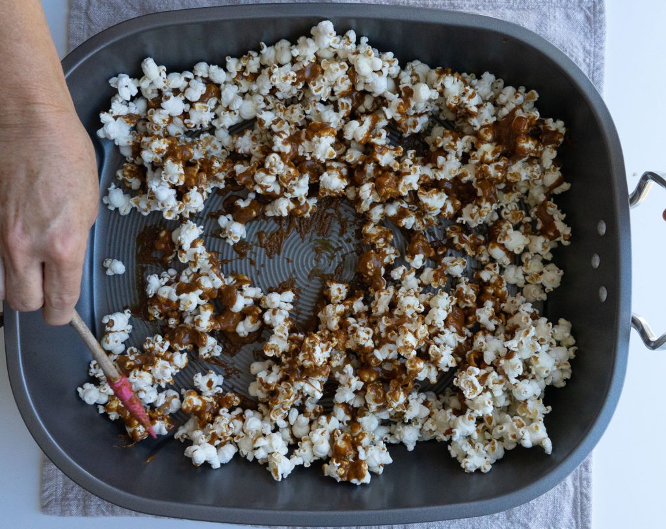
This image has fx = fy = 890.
1. Kindly provide the distance between the point at column 586, row 47 and the wooden spatula handle at column 94, row 347. In millimeters, please. Just the number.
415
2. am i right that the point at column 586, row 47 is further from camera than the point at column 6, row 245
yes
3. How far is the wooden spatula handle at column 94, row 347 from me, looking through this camera? In millimeters, please. Just the number.
585
4. Next: the point at column 62, row 259 or the point at column 434, row 49, which is closer to the camera?
point at column 62, row 259
5. Length of the straight line joining the point at column 62, row 259 and the point at column 434, row 49? In millimeters, please. Just the number.
285
